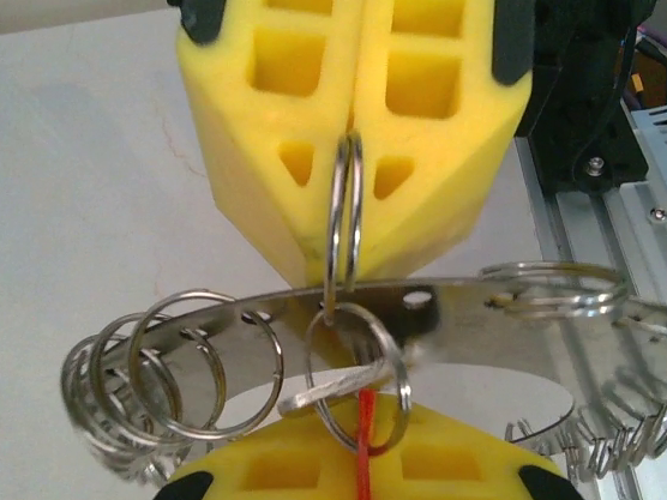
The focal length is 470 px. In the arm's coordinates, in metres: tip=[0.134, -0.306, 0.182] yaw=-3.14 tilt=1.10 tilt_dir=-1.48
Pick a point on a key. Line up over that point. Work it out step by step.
Key: at (364, 439)
Where the gripper would land: (367, 419)
Offset right in the image ~ 0.004 m
Offset up in the image ~ -0.010 m
Image right, in the arm's axes = (cos(yaw), sin(yaw)) = (cos(-3.14), sin(-3.14)) = (-1.000, -0.002)
Image up, in the arm's axes = (-sin(yaw), cos(yaw)) = (0.002, -1.000)
Move = offset right * image right + offset up * image up = 0.004 * (-1.000, -0.002) + (-0.010) * (0.002, -1.000) = (-0.004, 0.010) m
Target = tip + move = (0.134, -0.306) + (-0.004, 0.010) = (0.130, -0.296) m
Length of the move = sqrt((-0.004)**2 + 0.010**2) = 0.011 m
Lined up to begin with (within 0.02 m)? 0.011 < 0.02, so yes
